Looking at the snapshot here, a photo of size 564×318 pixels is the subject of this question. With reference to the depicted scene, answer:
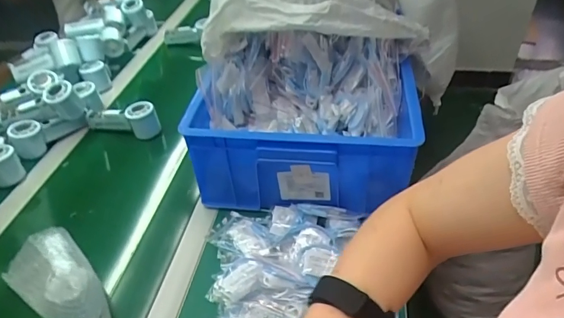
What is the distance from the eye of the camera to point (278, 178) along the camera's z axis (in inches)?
25.26

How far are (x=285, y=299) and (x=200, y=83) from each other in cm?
34.2

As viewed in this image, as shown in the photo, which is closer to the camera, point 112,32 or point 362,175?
point 362,175

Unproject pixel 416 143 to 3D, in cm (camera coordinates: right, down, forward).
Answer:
(17.8, -2.1, 55.8)

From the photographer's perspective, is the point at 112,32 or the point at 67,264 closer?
the point at 67,264

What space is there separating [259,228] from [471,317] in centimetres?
92.3

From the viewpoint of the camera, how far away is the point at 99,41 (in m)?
0.979

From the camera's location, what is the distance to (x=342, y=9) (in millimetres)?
625

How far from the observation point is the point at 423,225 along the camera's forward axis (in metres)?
0.332

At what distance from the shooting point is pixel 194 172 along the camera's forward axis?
2.127 ft

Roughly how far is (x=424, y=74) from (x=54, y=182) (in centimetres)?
82.8

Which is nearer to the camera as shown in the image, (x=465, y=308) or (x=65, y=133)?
(x=65, y=133)

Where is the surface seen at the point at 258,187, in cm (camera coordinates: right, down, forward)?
(-3.8, 4.5, 66.0)

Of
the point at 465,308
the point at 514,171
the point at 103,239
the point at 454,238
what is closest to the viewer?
the point at 514,171

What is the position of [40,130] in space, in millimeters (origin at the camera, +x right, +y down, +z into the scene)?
(-462, -54, 803)

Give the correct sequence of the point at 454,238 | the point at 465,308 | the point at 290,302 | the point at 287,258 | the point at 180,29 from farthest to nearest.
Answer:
the point at 465,308 → the point at 180,29 → the point at 287,258 → the point at 290,302 → the point at 454,238

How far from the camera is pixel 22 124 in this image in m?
0.800

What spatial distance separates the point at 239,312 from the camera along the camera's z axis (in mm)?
536

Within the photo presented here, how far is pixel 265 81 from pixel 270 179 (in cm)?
18.6

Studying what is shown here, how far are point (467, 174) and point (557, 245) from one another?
115 mm

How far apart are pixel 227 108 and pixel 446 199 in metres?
0.452

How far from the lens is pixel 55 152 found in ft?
2.853

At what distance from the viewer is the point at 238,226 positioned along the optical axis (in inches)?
25.51
